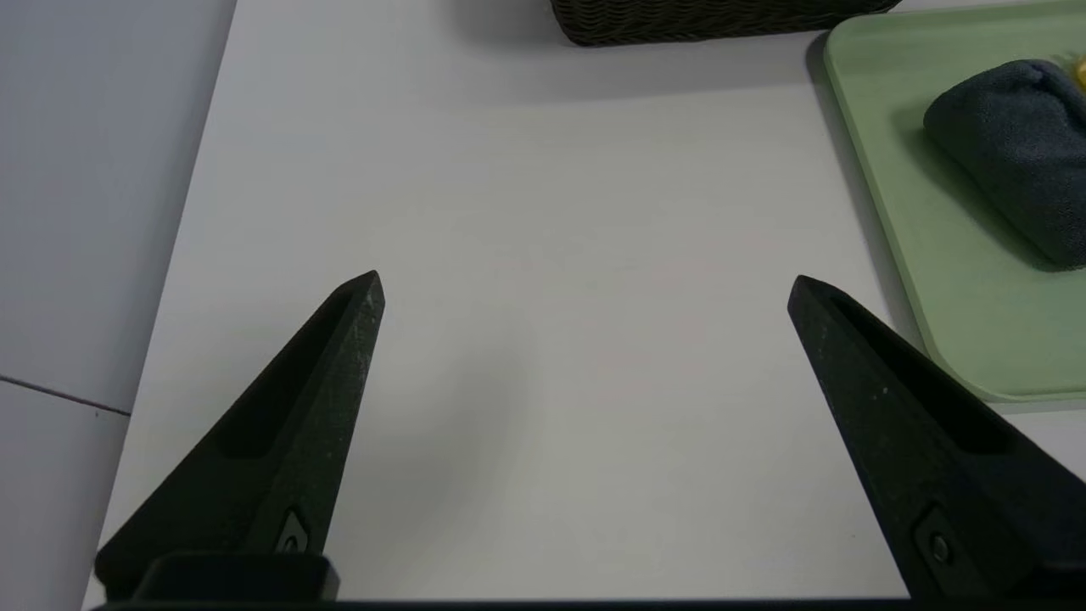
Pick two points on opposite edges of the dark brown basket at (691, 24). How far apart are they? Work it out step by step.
Physical size ≈ 19.6 cm
Opposite edges: (559, 22), (839, 22)
Apparent size = 839 − 559 = 280 px
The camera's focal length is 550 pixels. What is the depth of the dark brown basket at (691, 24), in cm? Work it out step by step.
Distance from the camera = focal length × physical size ÷ apparent size = 550 × 19.6 ÷ 280 = 38.5 cm
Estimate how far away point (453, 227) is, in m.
0.334
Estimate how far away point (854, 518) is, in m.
0.255
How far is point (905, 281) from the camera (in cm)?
29.3
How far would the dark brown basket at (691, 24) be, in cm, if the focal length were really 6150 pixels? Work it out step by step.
Distance from the camera = focal length × physical size ÷ apparent size = 6150 × 19.6 ÷ 280 = 430.5 cm
